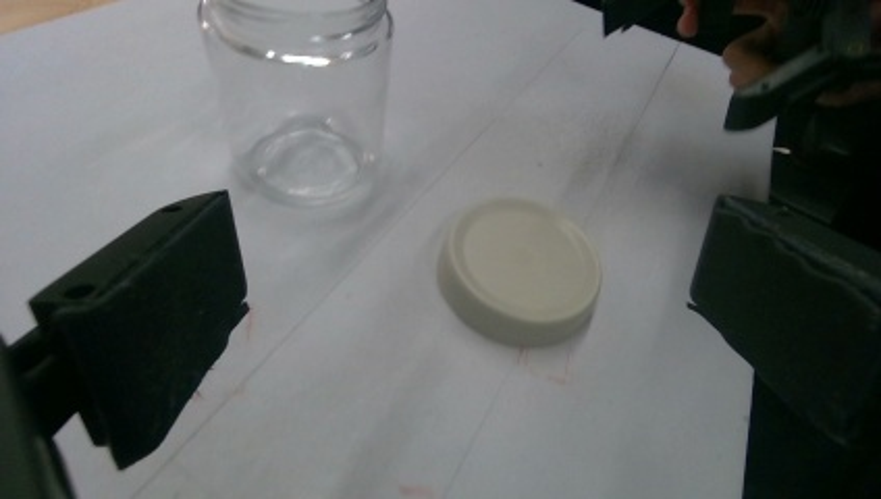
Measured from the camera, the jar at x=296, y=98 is 7.9 in away.
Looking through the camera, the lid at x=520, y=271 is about 8.8 in away.
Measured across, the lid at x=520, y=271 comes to 3.1 in.
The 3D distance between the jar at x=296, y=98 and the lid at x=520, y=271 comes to 5.2 in.
